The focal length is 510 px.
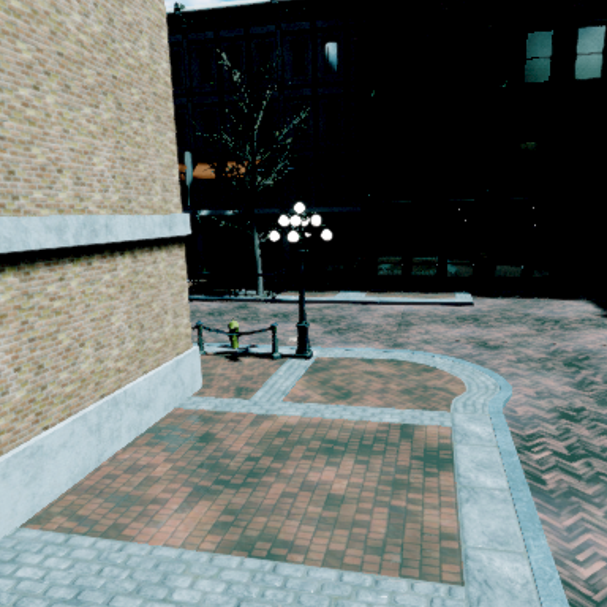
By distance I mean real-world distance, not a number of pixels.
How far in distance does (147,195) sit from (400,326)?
9765mm

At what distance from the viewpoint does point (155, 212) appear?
8979 mm

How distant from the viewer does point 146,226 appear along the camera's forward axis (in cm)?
849

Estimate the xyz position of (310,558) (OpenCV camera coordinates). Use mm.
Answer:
(79, 2662, 5099)

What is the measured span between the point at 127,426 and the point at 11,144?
168 inches

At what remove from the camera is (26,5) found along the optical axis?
6221mm

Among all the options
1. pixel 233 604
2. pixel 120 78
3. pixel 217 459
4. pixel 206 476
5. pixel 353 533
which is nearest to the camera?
pixel 233 604

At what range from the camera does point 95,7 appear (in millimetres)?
7447

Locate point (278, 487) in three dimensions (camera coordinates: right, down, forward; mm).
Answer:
(-313, 2428, 6495)

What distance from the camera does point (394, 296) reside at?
2129cm

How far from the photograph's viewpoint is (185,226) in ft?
32.2

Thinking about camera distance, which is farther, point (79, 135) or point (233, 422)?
point (233, 422)

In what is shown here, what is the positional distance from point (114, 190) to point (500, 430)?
23.2 feet

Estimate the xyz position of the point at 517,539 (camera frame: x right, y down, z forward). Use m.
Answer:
(2.31, 2.56, 5.23)

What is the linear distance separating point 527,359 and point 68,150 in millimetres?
10644

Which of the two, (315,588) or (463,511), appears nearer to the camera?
(315,588)

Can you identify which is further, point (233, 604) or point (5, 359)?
point (5, 359)

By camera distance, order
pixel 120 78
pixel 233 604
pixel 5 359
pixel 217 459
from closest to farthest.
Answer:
pixel 233 604 → pixel 5 359 → pixel 217 459 → pixel 120 78

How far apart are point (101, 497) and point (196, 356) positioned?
13.5ft

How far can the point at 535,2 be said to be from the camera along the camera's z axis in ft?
63.7

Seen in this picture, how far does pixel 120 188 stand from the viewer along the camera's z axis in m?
8.00

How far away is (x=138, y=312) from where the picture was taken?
8448mm

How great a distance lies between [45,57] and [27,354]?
3650mm
